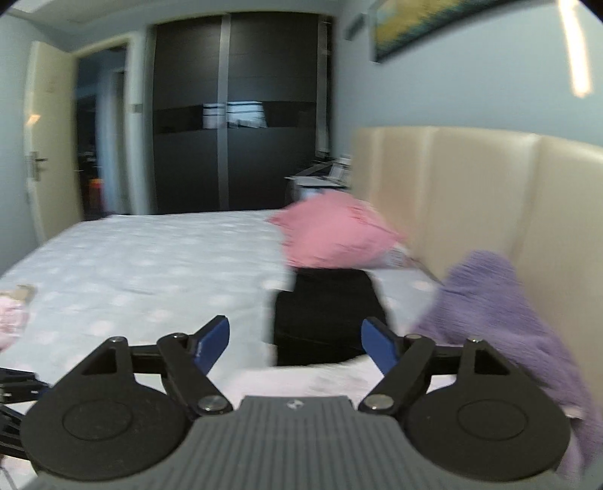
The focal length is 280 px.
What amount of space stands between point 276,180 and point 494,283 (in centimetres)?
208.2

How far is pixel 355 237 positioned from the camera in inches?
36.30

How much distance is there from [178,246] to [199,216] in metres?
0.447

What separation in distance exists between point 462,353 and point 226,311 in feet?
2.331

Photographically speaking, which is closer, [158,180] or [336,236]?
[336,236]

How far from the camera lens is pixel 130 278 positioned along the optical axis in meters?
0.860

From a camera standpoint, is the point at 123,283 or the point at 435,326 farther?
the point at 123,283

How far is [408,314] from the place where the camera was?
72.3 cm

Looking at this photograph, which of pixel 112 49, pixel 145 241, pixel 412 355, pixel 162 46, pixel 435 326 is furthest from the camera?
pixel 112 49

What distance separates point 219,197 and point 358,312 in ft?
6.825

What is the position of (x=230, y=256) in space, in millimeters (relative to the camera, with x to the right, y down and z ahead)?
(-248, 11, 1049)

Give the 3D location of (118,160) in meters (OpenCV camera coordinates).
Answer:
(-2.216, -1.167, 2.878)

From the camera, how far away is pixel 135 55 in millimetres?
1725

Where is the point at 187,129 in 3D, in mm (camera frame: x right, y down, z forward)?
(-935, -1067, 2137)

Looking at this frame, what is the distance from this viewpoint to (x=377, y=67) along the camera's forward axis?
1.261 meters

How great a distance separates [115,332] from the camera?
0.601 metres

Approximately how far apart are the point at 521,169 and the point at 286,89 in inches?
83.43

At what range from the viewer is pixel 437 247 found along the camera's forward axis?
2.664 ft

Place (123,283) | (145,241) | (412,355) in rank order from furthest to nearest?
(145,241) → (123,283) → (412,355)

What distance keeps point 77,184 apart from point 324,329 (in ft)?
9.321

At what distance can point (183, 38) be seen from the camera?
1.809m

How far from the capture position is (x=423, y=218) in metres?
0.901
